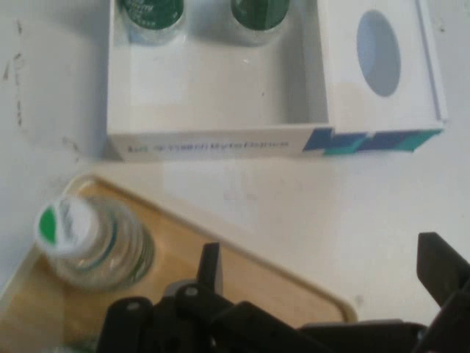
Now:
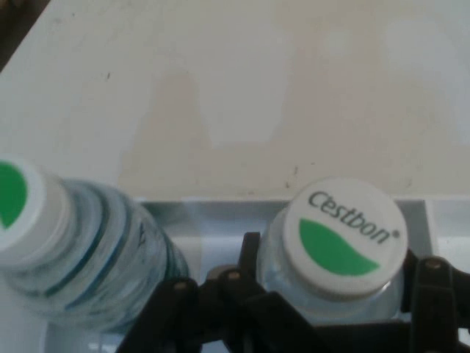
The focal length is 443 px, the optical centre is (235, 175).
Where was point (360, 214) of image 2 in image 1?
out of view
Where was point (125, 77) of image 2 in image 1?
out of view
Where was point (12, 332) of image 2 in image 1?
[70, 48]
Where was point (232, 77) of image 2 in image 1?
out of view
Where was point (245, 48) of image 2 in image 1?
out of view
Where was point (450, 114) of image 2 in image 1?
out of view
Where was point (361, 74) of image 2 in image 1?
out of view
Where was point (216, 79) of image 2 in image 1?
out of view
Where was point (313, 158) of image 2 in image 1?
out of view
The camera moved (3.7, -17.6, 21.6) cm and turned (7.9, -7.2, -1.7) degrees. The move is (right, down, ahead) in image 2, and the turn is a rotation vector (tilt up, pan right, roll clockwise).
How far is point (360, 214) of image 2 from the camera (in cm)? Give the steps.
Same point in image 1: out of view, so can't triangulate
Estimated depth ≈ 13.9 cm
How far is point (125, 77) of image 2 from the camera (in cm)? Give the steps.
Same point in image 1: out of view, so can't triangulate
Estimated depth ≈ 37.0 cm
